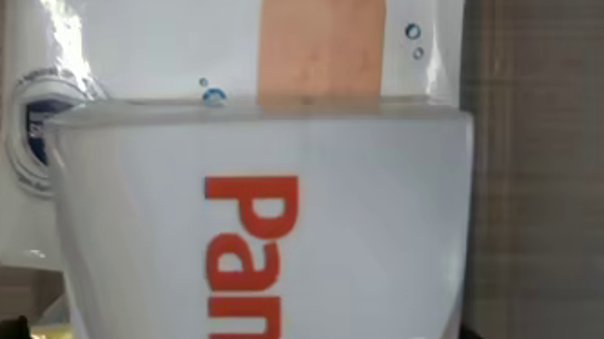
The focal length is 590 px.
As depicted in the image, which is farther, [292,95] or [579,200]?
[579,200]

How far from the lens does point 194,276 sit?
2.87 inches

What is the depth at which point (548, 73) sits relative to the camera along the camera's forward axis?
5.64 inches

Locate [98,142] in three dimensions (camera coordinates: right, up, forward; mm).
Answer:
(-25, 3, 69)

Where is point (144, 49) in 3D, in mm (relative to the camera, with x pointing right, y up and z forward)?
(-24, 18, 86)

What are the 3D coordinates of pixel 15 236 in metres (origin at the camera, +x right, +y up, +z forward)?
(-0.048, -0.011, 0.095)

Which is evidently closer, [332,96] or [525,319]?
[332,96]

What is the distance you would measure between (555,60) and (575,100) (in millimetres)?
11

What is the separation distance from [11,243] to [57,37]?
36 mm

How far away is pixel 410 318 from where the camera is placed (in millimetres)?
77

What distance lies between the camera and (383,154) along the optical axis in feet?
0.240

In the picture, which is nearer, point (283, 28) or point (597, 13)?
point (283, 28)

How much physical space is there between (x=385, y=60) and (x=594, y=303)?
0.096m

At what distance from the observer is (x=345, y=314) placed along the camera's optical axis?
0.075 metres

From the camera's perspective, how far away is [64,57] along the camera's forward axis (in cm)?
8.6

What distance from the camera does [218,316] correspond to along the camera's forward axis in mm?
74

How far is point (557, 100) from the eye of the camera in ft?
0.473

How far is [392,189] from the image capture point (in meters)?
0.074

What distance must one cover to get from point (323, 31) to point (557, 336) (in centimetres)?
10.5

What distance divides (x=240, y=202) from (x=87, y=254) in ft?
0.067
